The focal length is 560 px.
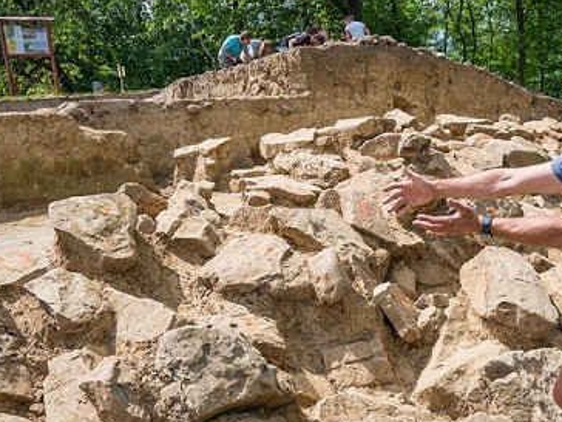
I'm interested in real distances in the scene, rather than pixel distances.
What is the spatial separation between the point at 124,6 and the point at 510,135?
21.7 metres

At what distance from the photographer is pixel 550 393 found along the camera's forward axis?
259cm

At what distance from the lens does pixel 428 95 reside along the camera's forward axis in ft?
30.7

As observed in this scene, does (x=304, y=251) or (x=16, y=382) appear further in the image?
(x=304, y=251)

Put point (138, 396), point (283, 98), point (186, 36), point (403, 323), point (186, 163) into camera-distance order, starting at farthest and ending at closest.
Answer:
1. point (186, 36)
2. point (283, 98)
3. point (186, 163)
4. point (403, 323)
5. point (138, 396)

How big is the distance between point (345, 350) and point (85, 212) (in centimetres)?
198

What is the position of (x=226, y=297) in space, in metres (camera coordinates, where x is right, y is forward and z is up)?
(-0.30, 3.56, -0.54)

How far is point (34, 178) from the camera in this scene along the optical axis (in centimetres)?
594

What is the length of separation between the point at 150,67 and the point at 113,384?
968 inches

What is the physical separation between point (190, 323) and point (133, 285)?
786 mm

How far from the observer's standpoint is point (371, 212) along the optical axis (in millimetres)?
3993

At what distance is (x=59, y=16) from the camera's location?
74.9 ft

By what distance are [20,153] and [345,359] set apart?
13.1ft

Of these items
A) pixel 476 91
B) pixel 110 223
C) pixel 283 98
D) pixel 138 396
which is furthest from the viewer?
pixel 476 91

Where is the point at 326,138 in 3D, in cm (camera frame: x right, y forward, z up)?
(50, 562, 69)

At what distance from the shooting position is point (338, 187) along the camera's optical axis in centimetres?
436

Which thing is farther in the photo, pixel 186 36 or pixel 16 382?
pixel 186 36

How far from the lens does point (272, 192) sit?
455 centimetres

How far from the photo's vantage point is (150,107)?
6759mm

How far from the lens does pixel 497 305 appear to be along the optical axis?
320cm

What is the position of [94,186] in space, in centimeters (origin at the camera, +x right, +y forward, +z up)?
(-169, 606, 19)

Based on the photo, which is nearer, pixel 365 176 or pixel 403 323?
pixel 403 323

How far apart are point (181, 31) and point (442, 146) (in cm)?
2016
